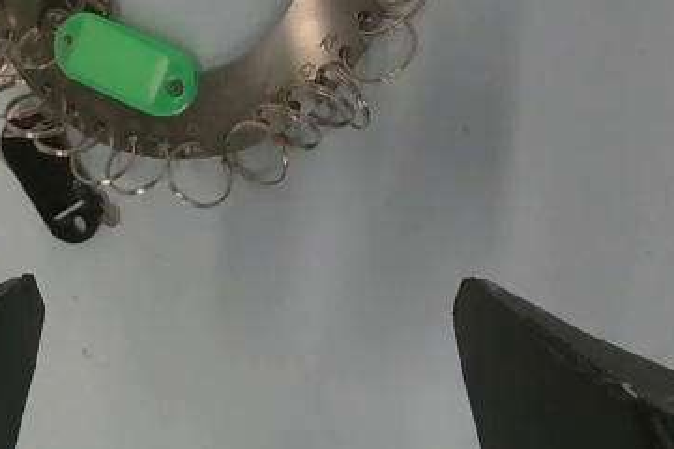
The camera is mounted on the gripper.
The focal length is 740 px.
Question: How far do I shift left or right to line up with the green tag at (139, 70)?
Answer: left: 3.5 centimetres

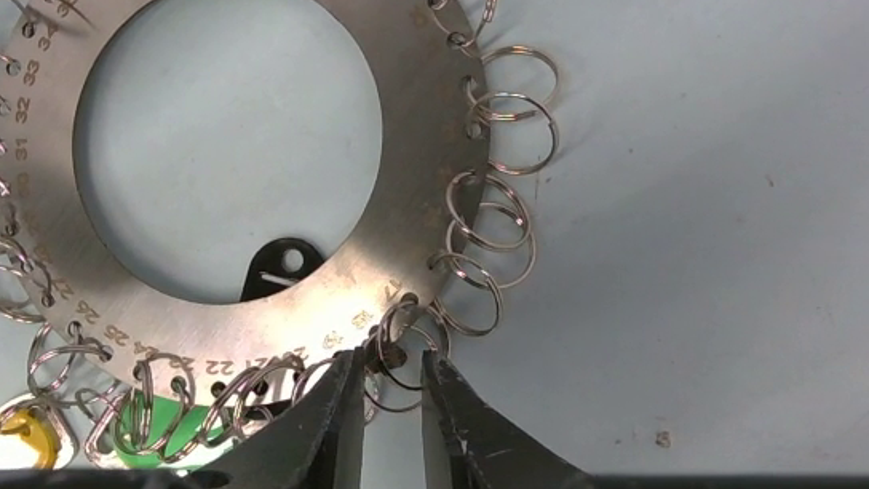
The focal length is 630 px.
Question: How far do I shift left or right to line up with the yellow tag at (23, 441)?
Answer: left: 11.1 centimetres

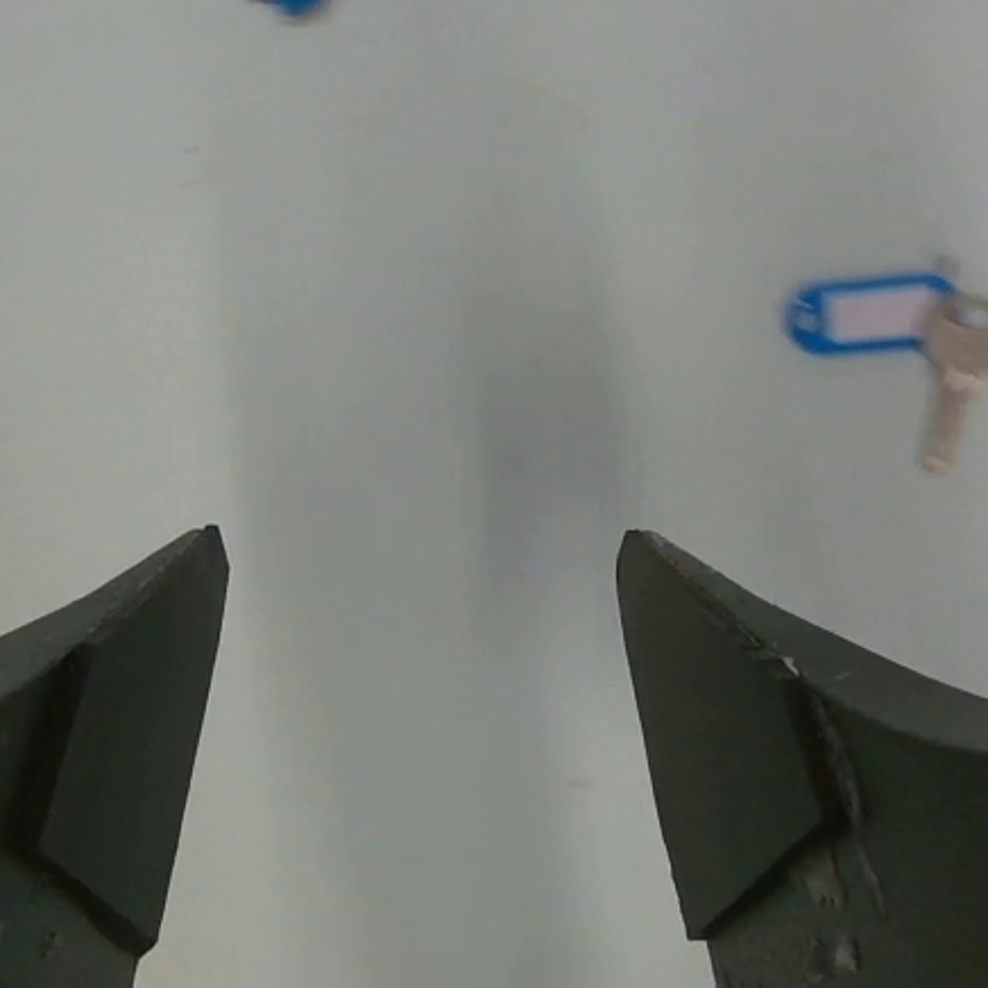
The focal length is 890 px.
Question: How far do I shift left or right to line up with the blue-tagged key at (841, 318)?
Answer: right: 12.9 centimetres

